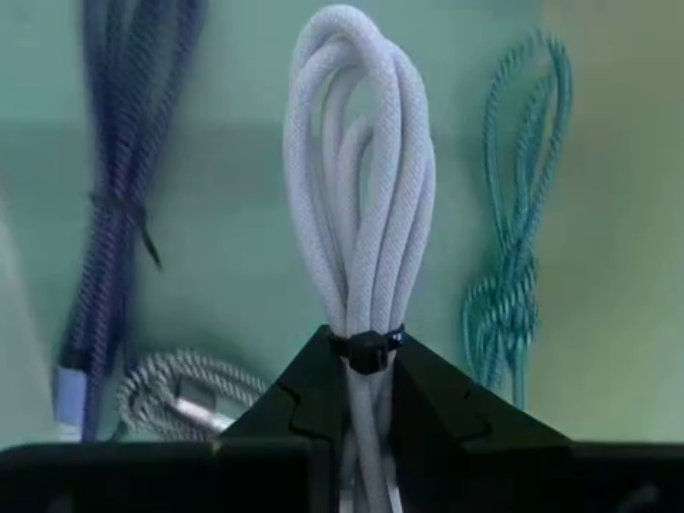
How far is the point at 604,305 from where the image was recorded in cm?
19.4

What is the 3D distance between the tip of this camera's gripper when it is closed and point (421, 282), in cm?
6.3

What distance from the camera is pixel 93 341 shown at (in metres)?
0.137

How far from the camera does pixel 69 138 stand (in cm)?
12.4

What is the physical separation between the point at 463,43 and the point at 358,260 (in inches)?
3.92

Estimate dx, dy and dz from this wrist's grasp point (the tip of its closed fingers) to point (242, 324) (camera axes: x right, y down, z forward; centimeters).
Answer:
(-3.7, 0.3, 4.5)

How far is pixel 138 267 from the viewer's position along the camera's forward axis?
0.140 m

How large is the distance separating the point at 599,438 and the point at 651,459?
22.2cm

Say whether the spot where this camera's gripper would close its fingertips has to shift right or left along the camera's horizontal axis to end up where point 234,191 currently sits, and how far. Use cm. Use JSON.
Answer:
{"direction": "left", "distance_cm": 3.7}

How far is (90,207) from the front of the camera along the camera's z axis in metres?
0.130

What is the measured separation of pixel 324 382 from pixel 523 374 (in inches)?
5.62

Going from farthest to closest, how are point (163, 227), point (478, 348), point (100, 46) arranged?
1. point (478, 348)
2. point (163, 227)
3. point (100, 46)

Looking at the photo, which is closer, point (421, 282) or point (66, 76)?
point (66, 76)

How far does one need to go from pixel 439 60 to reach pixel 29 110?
0.391ft

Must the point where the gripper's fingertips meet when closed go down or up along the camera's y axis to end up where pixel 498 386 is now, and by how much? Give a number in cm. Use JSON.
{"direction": "down", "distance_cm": 3.2}

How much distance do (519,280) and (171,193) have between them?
127mm

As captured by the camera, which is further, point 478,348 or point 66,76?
point 478,348

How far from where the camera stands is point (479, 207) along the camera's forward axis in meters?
0.165

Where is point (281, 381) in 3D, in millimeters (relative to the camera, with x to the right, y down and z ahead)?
(-10, 21, 77)

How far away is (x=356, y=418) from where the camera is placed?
0.265ft

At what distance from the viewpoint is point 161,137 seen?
129 mm

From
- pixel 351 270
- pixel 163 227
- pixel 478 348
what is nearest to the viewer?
pixel 351 270

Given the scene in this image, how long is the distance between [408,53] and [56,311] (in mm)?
134

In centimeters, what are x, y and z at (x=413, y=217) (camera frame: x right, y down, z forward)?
(1.2, -0.7, 8.1)

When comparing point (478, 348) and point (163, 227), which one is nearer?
point (163, 227)

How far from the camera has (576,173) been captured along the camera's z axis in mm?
172

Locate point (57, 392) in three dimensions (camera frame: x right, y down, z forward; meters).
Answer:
(-0.091, 0.043, 0.140)
